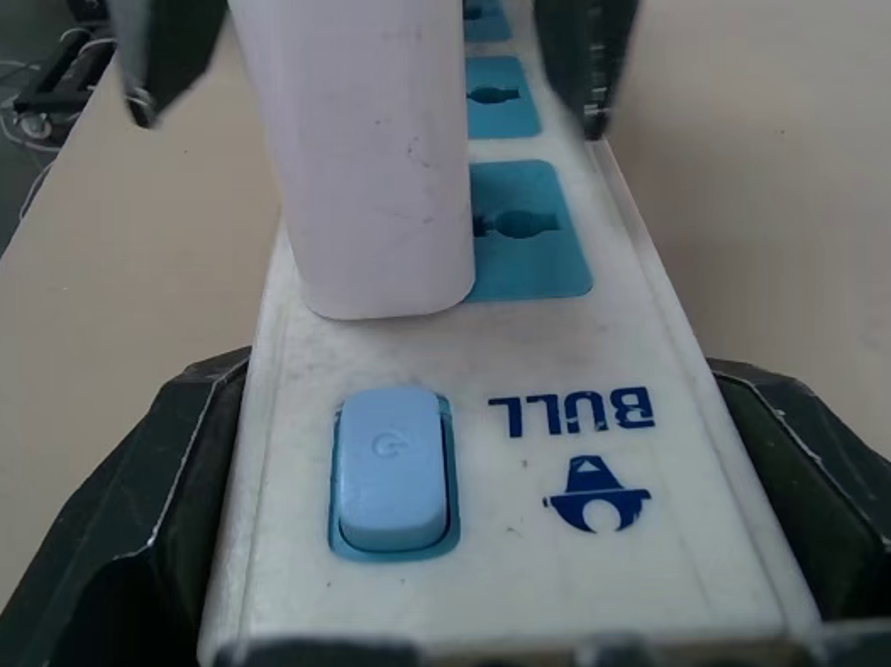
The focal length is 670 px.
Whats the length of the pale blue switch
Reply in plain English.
close to 1.7 cm

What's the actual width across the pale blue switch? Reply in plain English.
Maybe 1.1 cm.

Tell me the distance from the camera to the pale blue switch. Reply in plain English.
The camera is 6.9 cm from the pale blue switch.

